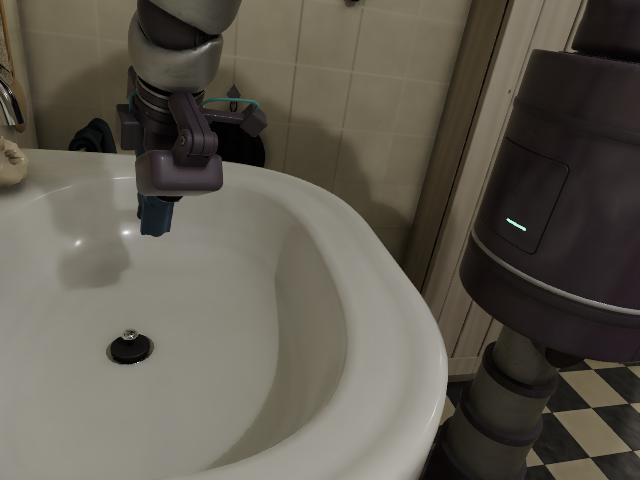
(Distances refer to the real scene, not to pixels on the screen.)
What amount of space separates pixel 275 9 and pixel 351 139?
14.92 inches

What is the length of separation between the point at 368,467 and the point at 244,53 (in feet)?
3.276

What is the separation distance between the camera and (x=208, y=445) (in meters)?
0.446

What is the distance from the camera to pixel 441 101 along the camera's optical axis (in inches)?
48.79

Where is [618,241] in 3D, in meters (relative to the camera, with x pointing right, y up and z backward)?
(0.333, -0.002, -0.491)

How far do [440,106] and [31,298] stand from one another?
3.559 ft

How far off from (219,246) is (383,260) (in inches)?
12.79

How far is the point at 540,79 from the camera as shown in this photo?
526mm

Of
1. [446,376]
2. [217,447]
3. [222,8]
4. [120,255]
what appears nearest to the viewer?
[222,8]

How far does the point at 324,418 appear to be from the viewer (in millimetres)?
333

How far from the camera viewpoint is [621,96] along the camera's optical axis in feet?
1.473

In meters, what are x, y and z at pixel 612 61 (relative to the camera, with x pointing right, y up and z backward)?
(0.299, 0.182, -0.450)

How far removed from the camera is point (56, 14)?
0.936m

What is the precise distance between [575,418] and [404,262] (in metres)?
0.830

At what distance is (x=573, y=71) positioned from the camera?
482 mm

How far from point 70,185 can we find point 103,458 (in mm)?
404

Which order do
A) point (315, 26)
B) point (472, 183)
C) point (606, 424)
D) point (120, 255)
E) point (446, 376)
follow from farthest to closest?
point (606, 424) → point (472, 183) → point (315, 26) → point (120, 255) → point (446, 376)

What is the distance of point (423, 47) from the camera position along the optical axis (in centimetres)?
115.5

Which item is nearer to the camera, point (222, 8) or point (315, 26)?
point (222, 8)

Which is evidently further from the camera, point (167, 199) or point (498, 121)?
point (498, 121)

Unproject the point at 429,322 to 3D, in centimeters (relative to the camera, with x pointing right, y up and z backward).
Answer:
(11.1, -8.3, -44.5)

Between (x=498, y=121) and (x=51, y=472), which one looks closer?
(x=51, y=472)

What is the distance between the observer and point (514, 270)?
572 mm
